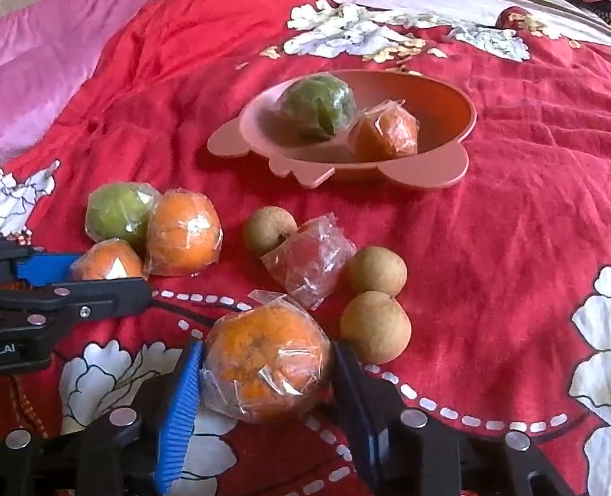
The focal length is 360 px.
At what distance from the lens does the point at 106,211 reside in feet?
0.581

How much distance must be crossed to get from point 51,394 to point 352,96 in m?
0.247

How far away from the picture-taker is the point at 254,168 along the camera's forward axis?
0.215 metres

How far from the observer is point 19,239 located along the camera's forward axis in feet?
0.708

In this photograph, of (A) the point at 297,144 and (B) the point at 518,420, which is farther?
(A) the point at 297,144

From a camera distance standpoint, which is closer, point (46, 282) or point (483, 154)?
point (46, 282)

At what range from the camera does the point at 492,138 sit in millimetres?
201

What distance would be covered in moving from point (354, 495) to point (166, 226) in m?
0.135

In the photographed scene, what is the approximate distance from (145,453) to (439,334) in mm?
106

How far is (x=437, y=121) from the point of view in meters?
0.217

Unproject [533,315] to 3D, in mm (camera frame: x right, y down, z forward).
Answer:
(89, 25, 119)

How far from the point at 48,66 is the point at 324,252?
1.491 feet

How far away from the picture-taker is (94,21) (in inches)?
14.58

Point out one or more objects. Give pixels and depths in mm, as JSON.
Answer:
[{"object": "small brown fruit", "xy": [375, 327], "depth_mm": 119}]

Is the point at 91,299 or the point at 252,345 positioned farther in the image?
the point at 91,299

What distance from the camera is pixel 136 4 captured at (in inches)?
15.35

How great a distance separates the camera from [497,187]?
0.163 metres

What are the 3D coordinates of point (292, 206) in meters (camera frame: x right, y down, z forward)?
(-0.007, -0.022, 0.190)
